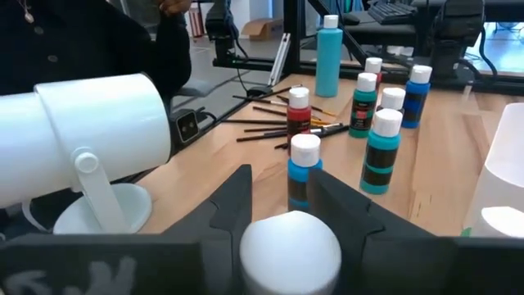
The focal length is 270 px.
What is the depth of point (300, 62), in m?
0.766
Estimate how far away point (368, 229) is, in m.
0.061
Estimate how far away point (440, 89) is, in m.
0.595
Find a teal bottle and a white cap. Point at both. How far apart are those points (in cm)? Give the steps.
Teal bottle: pixel (330, 34), depth ≈ 52.4 cm
White cap: pixel (304, 142), depth ≈ 24.9 cm
Difference in the image plane ≈ 24.2 cm
Depth difference = 52.4 - 24.9 = 27.5 cm
Straight-line distance = sqrt(difference in the image plane^2 + depth difference^2) = sqrt(24.2^2 + 27.5^2) = 36.6 cm
